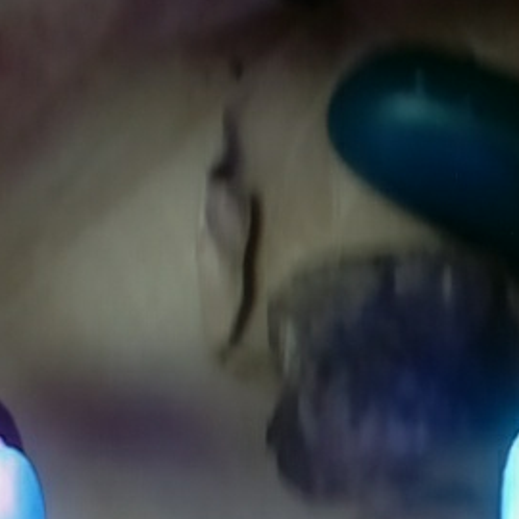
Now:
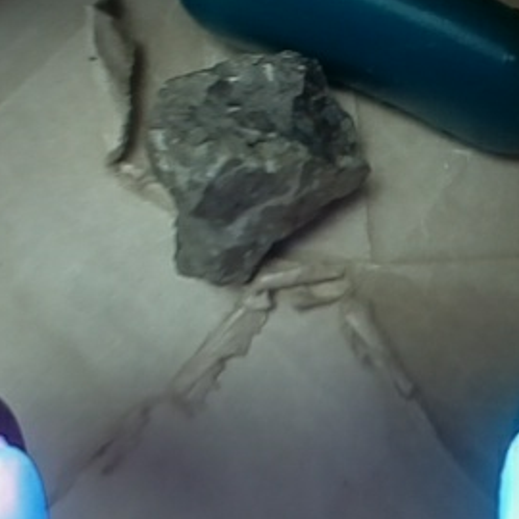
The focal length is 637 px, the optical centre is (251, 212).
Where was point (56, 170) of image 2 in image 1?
[143, 336]
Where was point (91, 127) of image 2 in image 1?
[187, 285]
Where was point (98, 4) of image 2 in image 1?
[215, 169]
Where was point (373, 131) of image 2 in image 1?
out of view
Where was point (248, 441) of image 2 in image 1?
out of view
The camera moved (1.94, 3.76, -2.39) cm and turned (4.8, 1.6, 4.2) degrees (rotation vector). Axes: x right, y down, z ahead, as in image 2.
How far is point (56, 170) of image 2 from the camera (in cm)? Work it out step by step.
Same point in image 1: (143, 336)
Lens distortion: small
With the camera's turn undone = (143, 336) rotated by (-4.8, -1.6, -4.2) degrees = (134, 402)
Parallax in y = 402 - 170 = 232 px
Pixels from centre = 402 - 212 = 190 px
Depth = (focal length × move down - pixels from centre × move ahead) / parallax = (637 × 3.76 - 190 × (-2.39)) / 232 = (2395.12 - (-454.1)) / 232 = 2849.22 / 232 = 12.3 cm
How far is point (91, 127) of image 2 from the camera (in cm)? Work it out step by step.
Same point in image 1: (187, 285)
Lens distortion: small
With the camera's turn undone = (187, 285) rotated by (-4.8, -1.6, -4.2) degrees = (176, 345)
Parallax in y = 345 - 127 = 218 px
Pixels from centre = 345 - 212 = 133 px
Depth = (focal length × move down - pixels from centre × move ahead) / parallax = (637 × 3.76 - 133 × (-2.39)) / 218 = (2395.12 - (-317.87)) / 218 = 2712.99 / 218 = 12.4 cm
